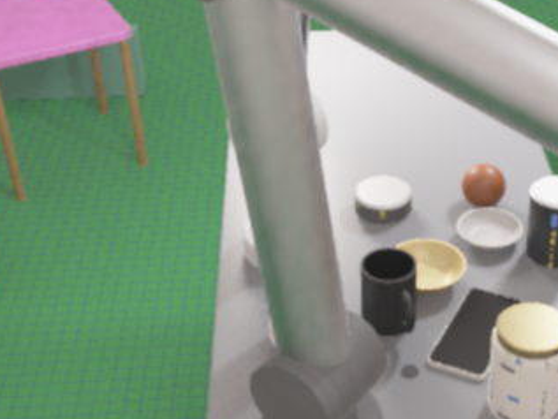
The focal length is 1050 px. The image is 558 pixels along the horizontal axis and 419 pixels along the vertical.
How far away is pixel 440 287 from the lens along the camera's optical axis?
1.366m

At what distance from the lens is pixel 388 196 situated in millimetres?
1533

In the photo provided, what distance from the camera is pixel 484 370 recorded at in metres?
1.260

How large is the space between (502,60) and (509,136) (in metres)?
0.982

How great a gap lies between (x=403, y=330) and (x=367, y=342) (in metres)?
0.185

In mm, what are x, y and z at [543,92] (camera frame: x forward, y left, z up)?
(747, -190, 85)

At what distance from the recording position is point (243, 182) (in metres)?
1.008

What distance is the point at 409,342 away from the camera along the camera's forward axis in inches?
52.11

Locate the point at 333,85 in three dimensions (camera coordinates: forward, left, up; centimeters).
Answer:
(189.4, -9.8, 22.2)

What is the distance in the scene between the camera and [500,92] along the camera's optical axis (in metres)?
0.765

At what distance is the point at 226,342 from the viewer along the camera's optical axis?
4.426ft

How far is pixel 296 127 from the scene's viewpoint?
37.85 inches

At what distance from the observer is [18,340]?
274.4cm

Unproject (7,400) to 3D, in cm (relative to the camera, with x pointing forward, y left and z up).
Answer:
(257.0, 63.0, -44.9)
